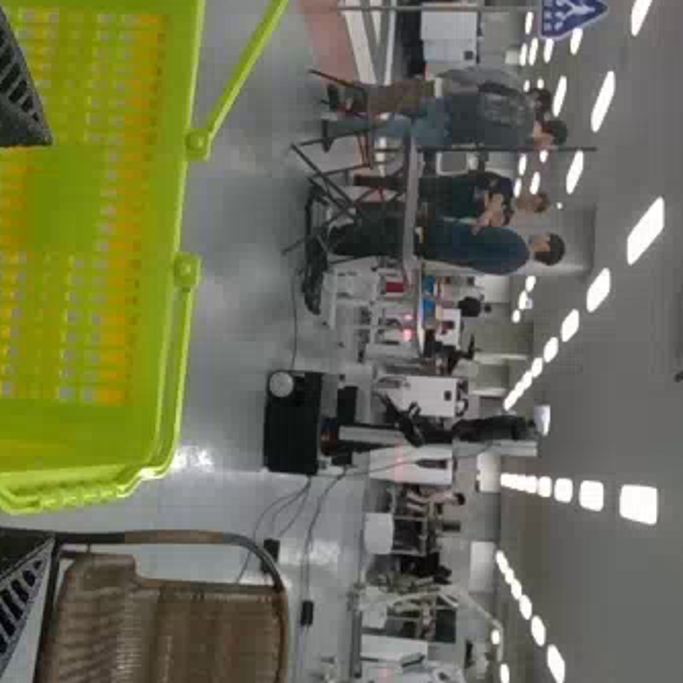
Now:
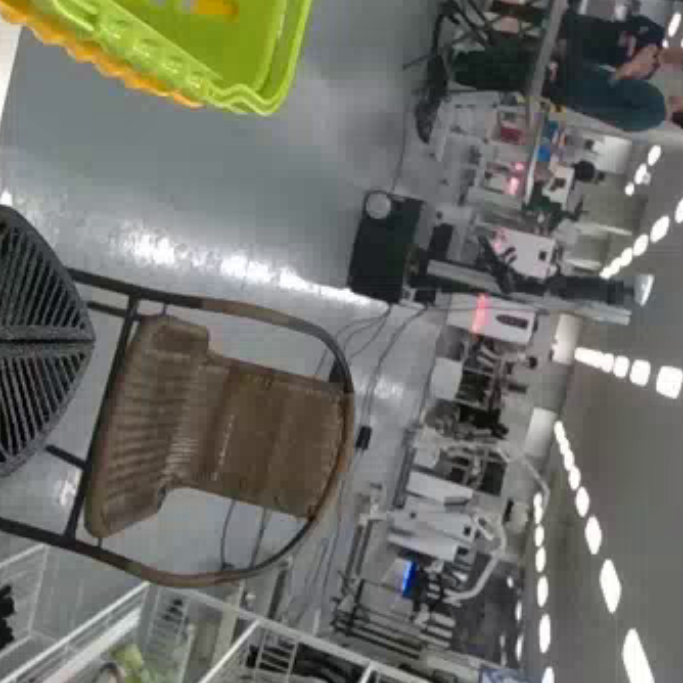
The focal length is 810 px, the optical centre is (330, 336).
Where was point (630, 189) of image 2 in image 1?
[517, 316]
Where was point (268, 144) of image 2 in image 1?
hidden
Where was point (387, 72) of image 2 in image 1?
[269, 258]
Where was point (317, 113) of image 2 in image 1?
[209, 312]
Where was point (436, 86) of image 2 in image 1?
[317, 263]
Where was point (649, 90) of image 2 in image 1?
[509, 236]
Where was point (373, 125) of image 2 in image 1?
[263, 308]
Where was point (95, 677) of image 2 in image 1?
out of view
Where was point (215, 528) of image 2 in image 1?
out of view
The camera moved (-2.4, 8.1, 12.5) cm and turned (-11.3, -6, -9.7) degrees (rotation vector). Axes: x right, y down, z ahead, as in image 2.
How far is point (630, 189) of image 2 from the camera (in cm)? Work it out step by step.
Match in image 1: (517, 316)
Lens distortion: small
Corrected for the turn = (517, 316) rotated by (11.3, 6, 9.7) degrees = (628, 192)
Disparity in y = 192 - 189 = 3 px, too small to triangulate
Depth by eye ≈ 1050.4 cm
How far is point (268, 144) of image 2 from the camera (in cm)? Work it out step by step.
Match in image 1: hidden, so can't triangulate
Depth by eye ≈ 292.9 cm
